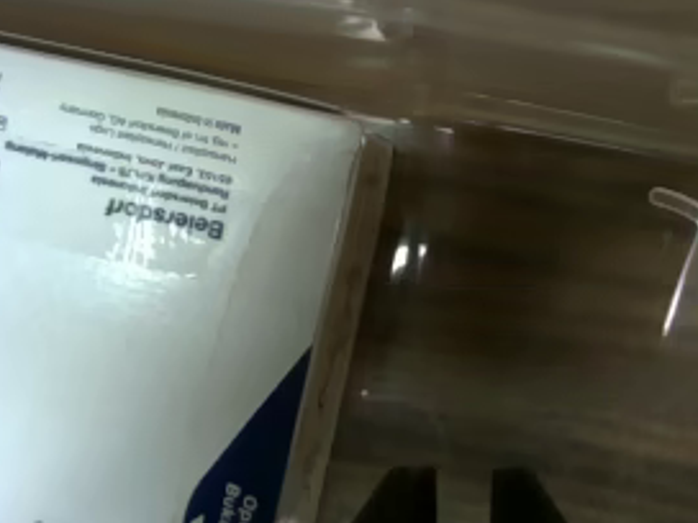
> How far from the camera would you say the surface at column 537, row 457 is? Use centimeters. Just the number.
13.4
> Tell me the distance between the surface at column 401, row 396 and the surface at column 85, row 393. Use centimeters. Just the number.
5.4
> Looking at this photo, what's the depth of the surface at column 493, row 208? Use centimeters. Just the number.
13.1
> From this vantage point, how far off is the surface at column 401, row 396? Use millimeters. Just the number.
136
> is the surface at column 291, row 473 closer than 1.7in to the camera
no
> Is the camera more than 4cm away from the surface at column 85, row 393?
yes
